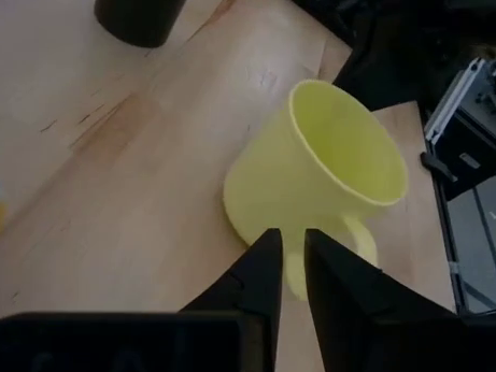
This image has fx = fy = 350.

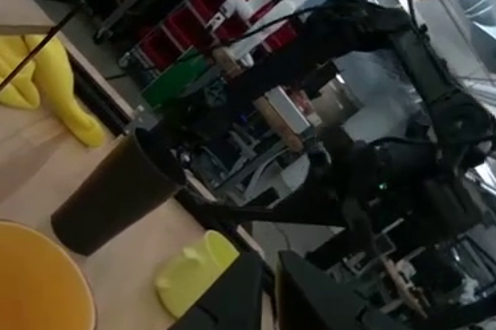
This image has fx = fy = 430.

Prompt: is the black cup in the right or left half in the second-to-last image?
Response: left

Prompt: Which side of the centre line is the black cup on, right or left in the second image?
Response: left

